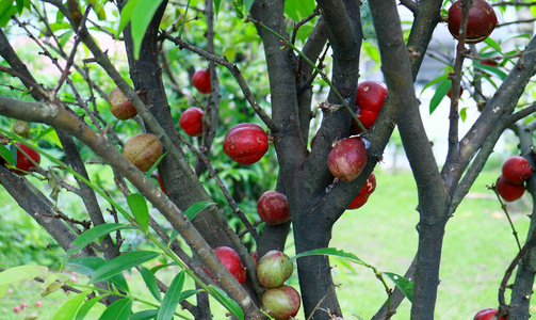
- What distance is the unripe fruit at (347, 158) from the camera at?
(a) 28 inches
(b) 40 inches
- a
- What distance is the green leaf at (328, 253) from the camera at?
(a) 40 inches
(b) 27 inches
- b
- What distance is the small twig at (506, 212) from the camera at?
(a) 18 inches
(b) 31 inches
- b
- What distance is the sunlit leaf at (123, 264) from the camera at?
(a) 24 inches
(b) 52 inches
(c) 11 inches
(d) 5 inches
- a
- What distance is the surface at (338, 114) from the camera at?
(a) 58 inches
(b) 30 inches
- b
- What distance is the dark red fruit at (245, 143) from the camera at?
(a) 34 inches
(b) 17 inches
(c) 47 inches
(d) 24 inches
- a
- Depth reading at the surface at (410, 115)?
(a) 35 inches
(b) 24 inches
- b
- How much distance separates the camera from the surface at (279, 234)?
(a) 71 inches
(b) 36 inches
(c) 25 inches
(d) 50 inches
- b
